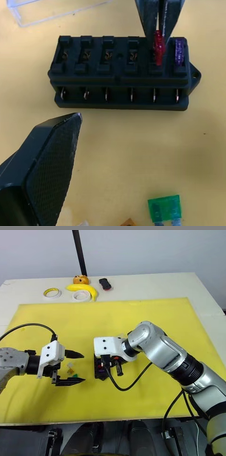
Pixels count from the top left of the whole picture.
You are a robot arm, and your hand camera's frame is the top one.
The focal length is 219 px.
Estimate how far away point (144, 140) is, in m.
0.136
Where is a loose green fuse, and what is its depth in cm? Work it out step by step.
Pixel: (164, 209)
Edges: (150, 218), (181, 213)
Size in the image = √((181 - 150)² + (218 - 213)²) = 31 px
Actual size ≈ 1.6 cm
Depth = focal length · actual size / size in the image = 219 · 1.6 / 31 = 11.3 cm
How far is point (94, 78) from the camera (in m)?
0.131
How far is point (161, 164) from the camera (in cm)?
12.8
